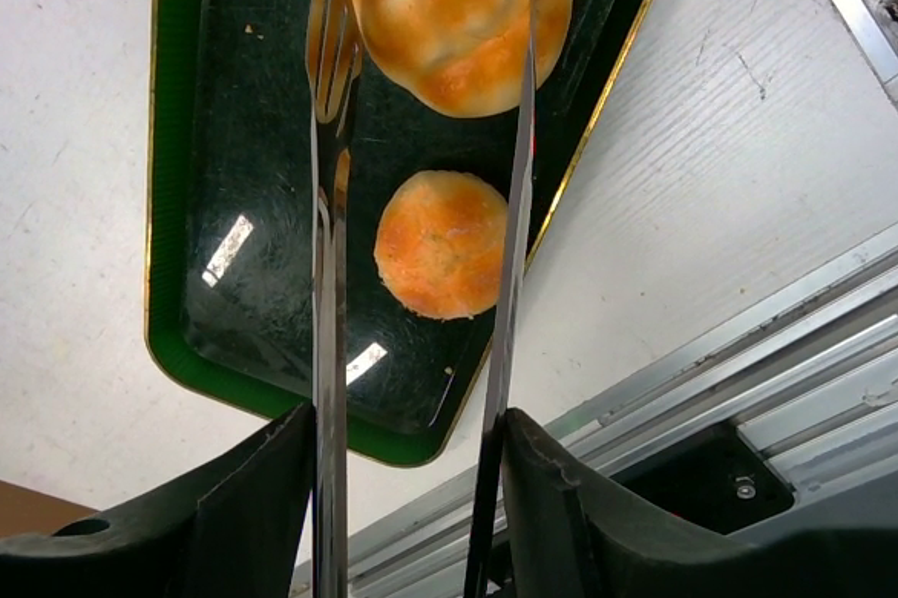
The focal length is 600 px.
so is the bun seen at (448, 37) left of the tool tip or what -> No.
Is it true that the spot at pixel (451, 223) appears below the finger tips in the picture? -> No.
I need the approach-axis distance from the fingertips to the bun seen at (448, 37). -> 12.6 cm.
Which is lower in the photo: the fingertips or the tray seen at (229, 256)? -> The fingertips.
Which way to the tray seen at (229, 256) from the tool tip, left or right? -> Left.
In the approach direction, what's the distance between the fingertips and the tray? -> 16.2 cm.
